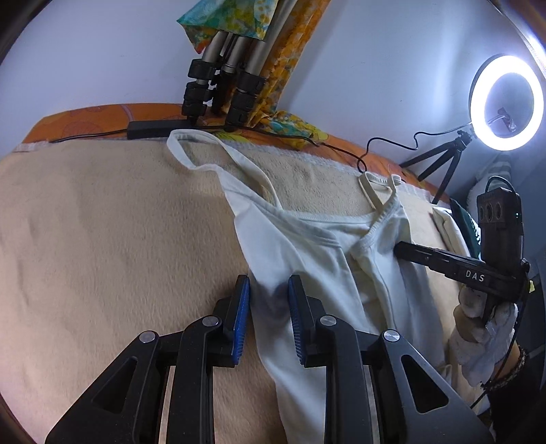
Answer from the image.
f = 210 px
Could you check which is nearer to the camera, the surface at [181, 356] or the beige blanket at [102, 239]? the surface at [181, 356]
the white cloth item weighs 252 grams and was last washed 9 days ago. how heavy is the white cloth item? it weighs 252 grams.
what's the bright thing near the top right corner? it's a glowing white ring light.
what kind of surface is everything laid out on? it's a flat surface covered in plain beige fabric, with an orange-brown wooden edge showing at the back.
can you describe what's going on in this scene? a white cloth item with strap-like loops is spread out on a beige surface, with dark gripper fingers reaching in from the bottom. on the right, a gloved hand holds a black device close to the fabric. behind it are a small tripod, a glowing ring light and some black poles with colourful patterned cloth around them.
